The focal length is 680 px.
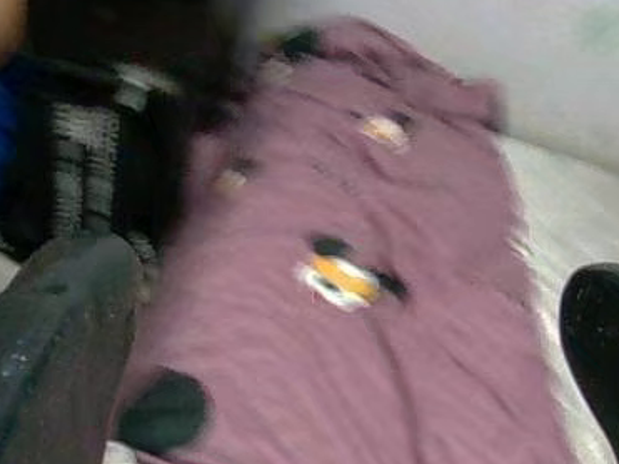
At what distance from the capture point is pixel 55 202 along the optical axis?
4.031 ft

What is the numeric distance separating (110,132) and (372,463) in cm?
82.8

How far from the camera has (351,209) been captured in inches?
36.97

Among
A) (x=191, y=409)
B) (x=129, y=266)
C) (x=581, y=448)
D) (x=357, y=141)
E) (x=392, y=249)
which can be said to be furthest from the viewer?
(x=357, y=141)

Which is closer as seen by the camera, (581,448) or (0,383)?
(0,383)

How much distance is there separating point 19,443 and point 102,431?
0.028 meters

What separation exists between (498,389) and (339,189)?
390mm

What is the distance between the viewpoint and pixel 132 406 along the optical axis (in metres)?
0.580

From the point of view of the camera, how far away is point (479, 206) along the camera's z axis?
105.1 centimetres

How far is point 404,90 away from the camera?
1348 mm

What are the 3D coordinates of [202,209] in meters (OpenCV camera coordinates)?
(-0.150, -0.031, 0.953)

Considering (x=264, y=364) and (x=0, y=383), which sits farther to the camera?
(x=264, y=364)

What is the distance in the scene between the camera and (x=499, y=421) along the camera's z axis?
0.654 meters

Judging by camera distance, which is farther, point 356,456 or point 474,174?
point 474,174

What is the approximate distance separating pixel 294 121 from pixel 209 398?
634 millimetres

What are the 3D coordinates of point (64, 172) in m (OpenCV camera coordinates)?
(-0.436, -0.104, 1.210)

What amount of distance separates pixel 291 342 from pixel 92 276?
0.601m

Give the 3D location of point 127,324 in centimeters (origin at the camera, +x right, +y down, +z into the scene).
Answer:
(-2.6, 1.3, 9.6)

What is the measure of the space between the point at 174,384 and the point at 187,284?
171 millimetres

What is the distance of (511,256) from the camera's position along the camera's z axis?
0.953m

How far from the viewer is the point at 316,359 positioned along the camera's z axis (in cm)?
66.4

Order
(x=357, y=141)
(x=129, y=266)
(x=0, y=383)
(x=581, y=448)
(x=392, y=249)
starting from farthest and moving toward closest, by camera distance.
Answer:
(x=357, y=141)
(x=392, y=249)
(x=581, y=448)
(x=129, y=266)
(x=0, y=383)

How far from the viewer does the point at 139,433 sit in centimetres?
54.6
